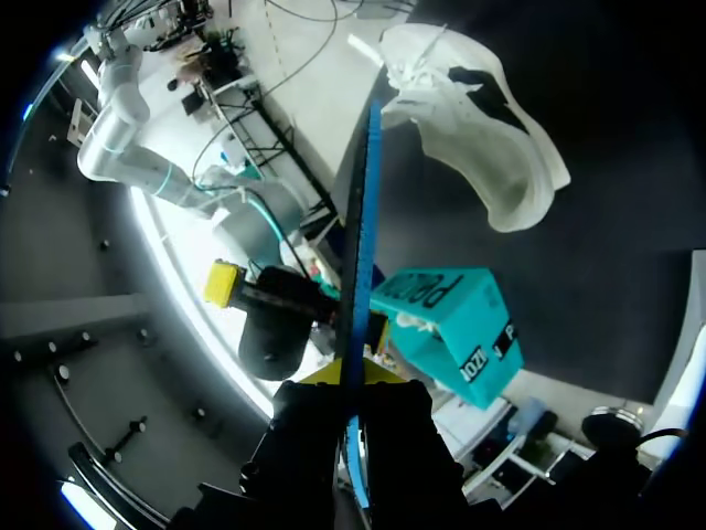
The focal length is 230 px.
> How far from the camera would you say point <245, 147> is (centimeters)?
236.7 centimeters from the camera.
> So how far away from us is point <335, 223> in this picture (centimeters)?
Around 282.6 centimeters.
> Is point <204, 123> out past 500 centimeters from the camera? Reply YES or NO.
NO
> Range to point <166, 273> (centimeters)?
Looks like 235.9 centimeters.
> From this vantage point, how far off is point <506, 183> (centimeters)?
The camera is 18.9 centimeters from point <506, 183>.
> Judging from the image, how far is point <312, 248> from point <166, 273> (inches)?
It comes to 81.3 inches.
